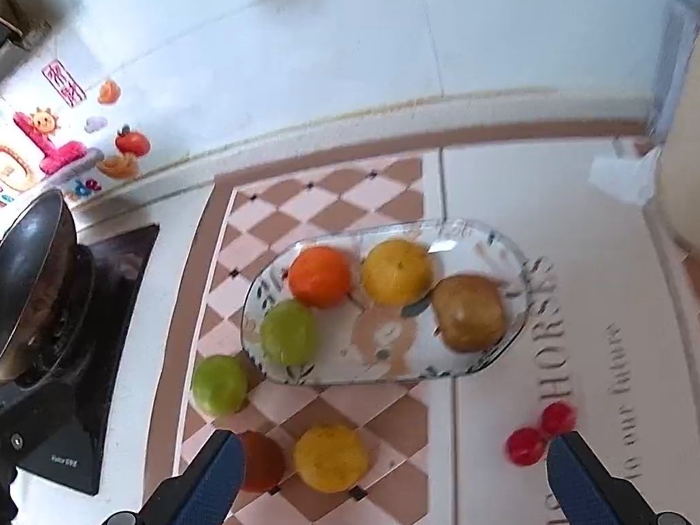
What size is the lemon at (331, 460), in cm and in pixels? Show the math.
Real span ≈ 5.6 cm
Opposite edges: (311, 428), (349, 488)
Span in pixels = √((349 − 311)² + (488 − 428)²) = 71 px
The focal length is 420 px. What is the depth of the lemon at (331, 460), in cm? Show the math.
Depth = focal length × real span / span in pixels = 420 × 5.6 / 71 = 33.1 cm
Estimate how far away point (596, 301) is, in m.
0.361
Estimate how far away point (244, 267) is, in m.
0.475
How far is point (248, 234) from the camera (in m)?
0.497
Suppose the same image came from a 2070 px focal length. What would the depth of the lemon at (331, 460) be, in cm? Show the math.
Depth = focal length × real span / span in pixels = 2070 × 5.6 / 71 = 163.3 cm
